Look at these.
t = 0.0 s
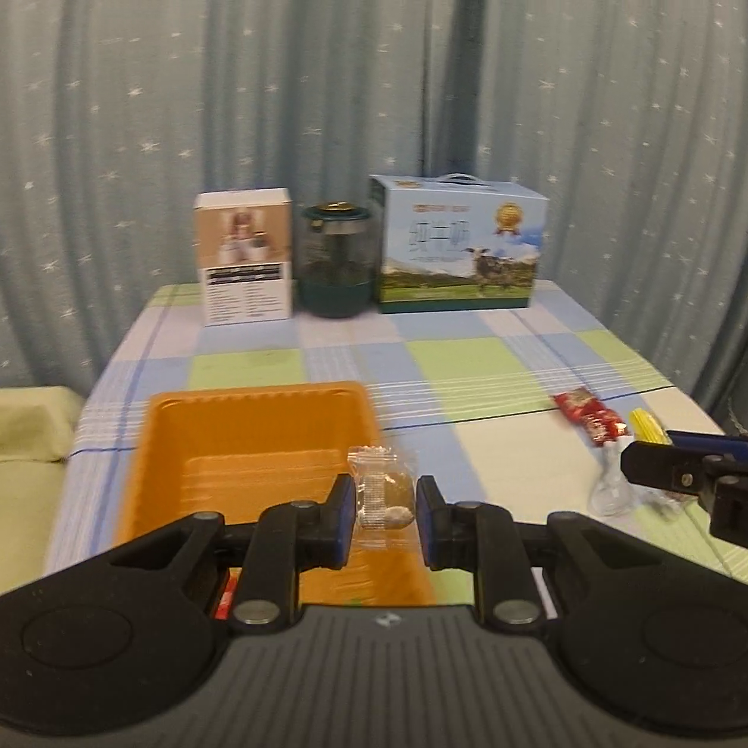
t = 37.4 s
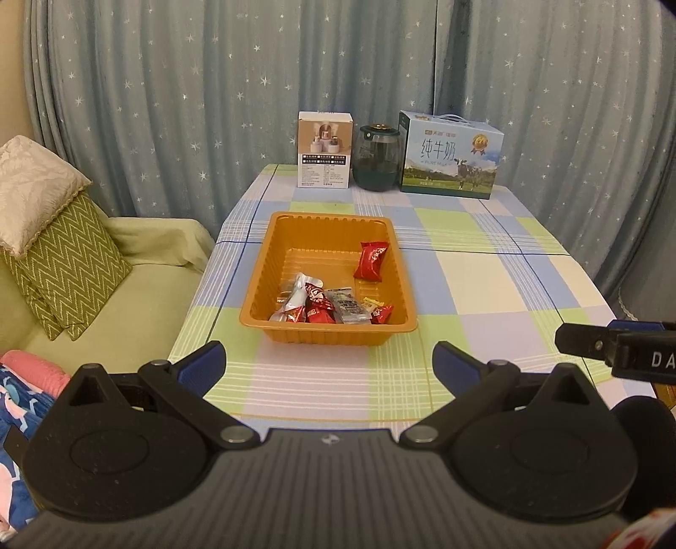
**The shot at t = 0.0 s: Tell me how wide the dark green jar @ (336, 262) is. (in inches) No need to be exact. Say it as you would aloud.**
Four inches.

